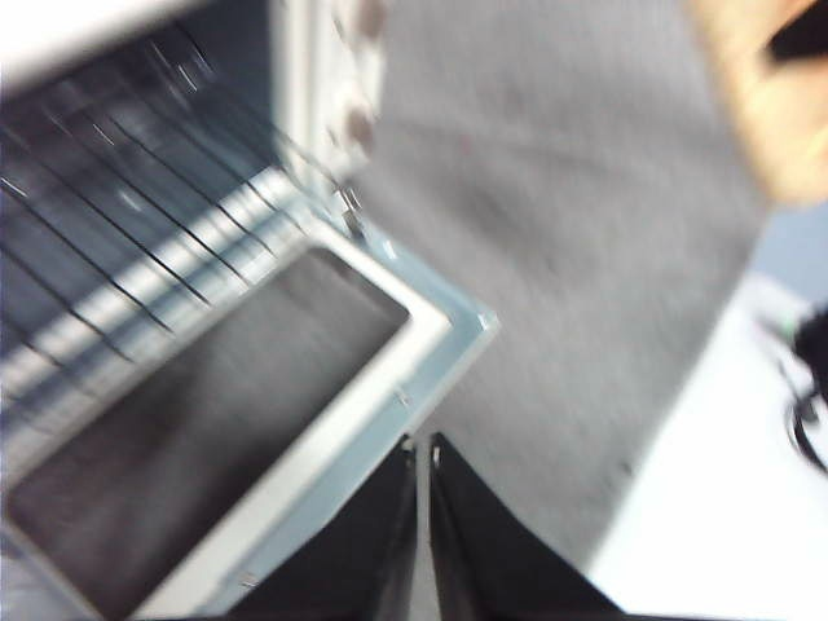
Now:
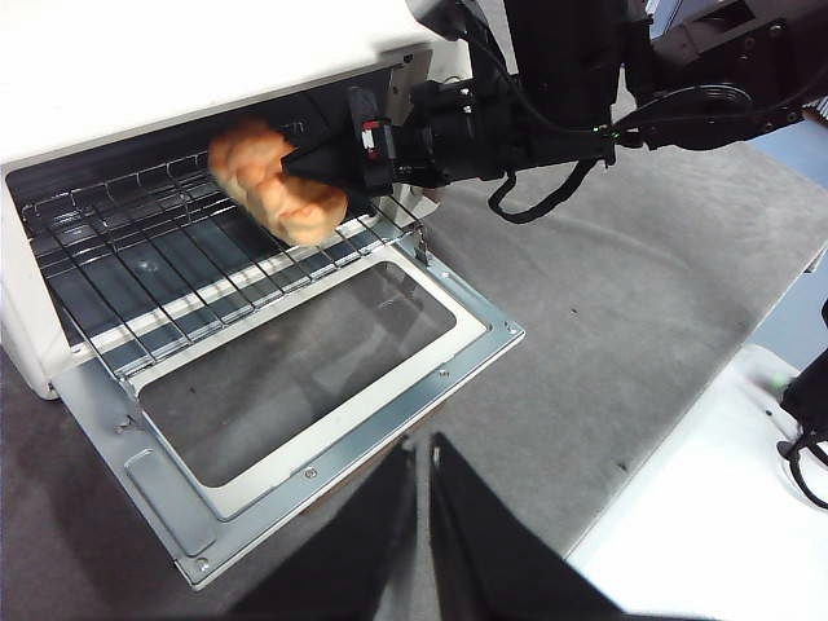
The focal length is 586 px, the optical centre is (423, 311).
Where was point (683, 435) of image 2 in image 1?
[689, 409]
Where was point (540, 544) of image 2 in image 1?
on the gripper
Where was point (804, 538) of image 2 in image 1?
[827, 513]
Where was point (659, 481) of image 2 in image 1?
[667, 475]
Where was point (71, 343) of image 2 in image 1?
out of view
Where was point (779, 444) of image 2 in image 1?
[793, 399]
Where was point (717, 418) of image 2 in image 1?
[723, 379]
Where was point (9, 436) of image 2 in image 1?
out of view
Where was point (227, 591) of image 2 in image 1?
out of view
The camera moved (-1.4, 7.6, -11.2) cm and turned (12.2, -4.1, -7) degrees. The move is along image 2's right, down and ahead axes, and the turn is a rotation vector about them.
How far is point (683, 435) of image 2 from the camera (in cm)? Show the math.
Match in image 1: (689, 409)
Lens distortion: small
With the camera's turn undone = (689, 409) rotated by (-12.2, 4.1, 7) degrees = (738, 589)
Disparity in y = 589 − 435 = 154 px
Pixels from centre = 589 − 311 = 278 px
Depth = (focal length × move down − pixels from centre × move ahead) / disparity = (586 × 7.6 − 278 × (-11.2)) / 154 = (4453.6 − (-3113.6)) / 154 = 7567.2 / 154 = 49.1 cm
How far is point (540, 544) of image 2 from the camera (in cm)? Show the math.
Match in image 1: it moves with the camera, so can't triangulate
Depth by eye ≈ 7.9 cm
